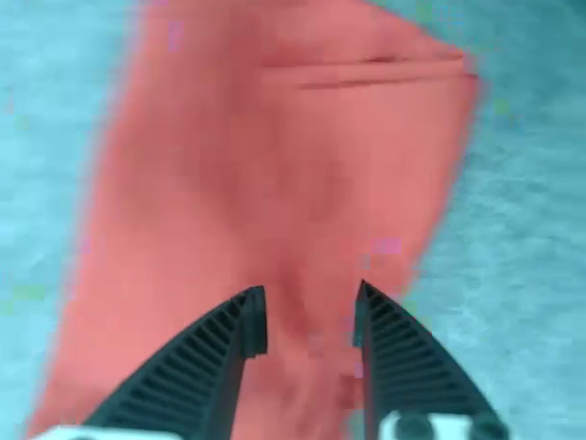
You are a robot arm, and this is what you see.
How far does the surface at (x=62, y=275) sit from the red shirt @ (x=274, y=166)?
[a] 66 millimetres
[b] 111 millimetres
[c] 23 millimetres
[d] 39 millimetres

[b]

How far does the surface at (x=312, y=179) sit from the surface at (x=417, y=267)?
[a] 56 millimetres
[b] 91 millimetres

[a]

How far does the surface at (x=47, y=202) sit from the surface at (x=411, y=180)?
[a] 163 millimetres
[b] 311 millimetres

[a]

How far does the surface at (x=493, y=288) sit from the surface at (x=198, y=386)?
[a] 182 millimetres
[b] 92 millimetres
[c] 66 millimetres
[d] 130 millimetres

[d]

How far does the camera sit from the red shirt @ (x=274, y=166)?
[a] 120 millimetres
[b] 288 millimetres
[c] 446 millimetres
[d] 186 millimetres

[d]

